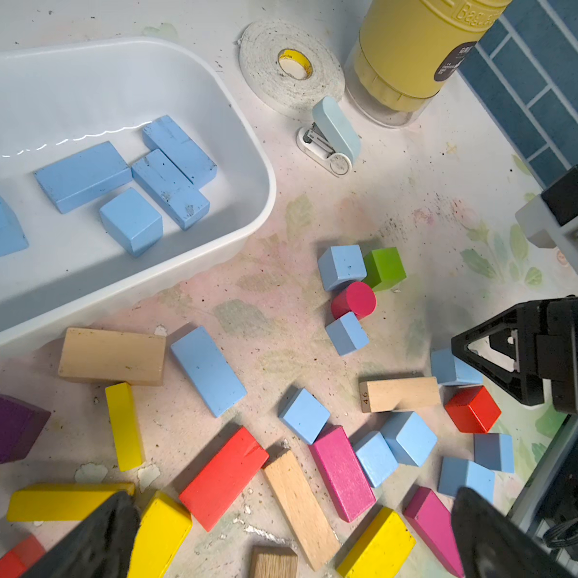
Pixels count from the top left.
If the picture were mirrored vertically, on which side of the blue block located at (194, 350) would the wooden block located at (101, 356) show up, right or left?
left
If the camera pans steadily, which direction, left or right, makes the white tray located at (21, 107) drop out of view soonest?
right
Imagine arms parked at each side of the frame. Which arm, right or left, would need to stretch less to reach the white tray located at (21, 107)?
left
